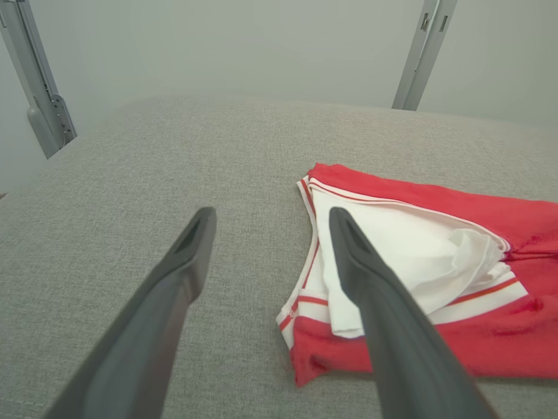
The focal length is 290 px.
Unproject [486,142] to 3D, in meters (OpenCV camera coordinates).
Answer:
(0.288, -0.093, 0.399)

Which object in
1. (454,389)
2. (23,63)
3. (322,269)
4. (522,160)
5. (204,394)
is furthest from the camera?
(23,63)

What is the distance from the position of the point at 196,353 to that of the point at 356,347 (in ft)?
0.317

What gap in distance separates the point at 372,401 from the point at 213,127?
33.2cm

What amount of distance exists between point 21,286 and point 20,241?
47mm

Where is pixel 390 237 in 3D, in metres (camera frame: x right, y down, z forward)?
(0.084, 0.021, 0.219)

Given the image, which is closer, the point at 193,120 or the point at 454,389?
the point at 454,389

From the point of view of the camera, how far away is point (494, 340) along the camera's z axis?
18.3 cm

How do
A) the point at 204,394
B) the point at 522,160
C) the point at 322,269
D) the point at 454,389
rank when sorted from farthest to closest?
1. the point at 522,160
2. the point at 322,269
3. the point at 204,394
4. the point at 454,389

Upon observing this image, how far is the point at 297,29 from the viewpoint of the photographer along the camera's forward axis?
2.236ft

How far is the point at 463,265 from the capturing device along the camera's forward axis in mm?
172

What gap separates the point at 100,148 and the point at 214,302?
0.846 feet

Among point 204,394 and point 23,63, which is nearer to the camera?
point 204,394

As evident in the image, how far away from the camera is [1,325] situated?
6.66 inches

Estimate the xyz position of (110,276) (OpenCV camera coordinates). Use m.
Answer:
(-0.122, 0.049, 0.198)

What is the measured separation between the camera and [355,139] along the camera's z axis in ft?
1.201

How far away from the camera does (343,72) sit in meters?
0.745

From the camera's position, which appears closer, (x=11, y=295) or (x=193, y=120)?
(x=11, y=295)

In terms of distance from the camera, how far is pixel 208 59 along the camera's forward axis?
722 mm

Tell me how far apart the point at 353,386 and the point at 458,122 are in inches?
17.63

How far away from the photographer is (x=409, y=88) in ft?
2.543

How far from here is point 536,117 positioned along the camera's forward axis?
81.1cm

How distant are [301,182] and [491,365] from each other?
0.190 meters
